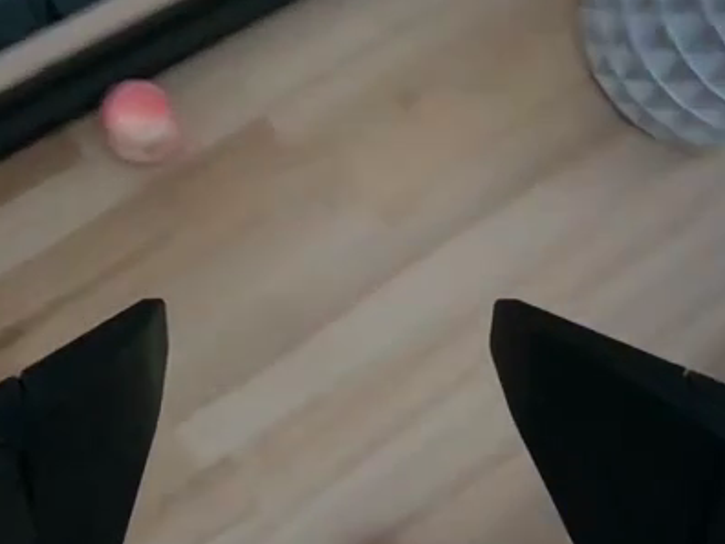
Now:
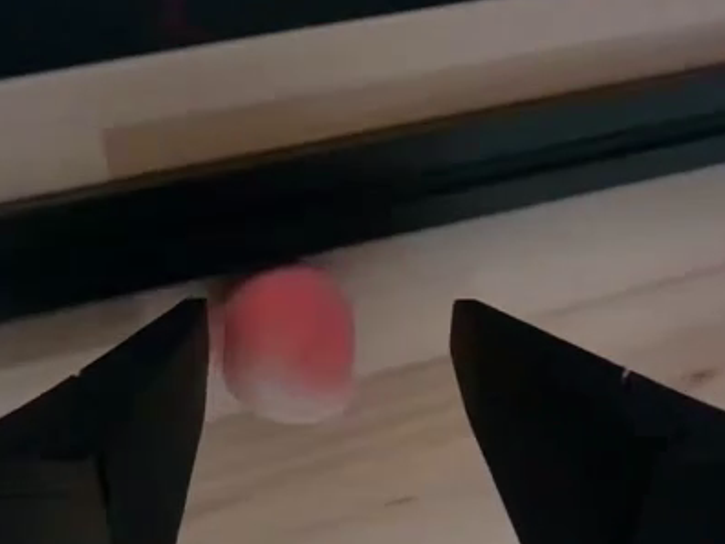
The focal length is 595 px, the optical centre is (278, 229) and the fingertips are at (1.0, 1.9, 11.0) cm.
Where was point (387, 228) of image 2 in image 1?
[188, 45]
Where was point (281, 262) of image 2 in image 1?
[123, 79]
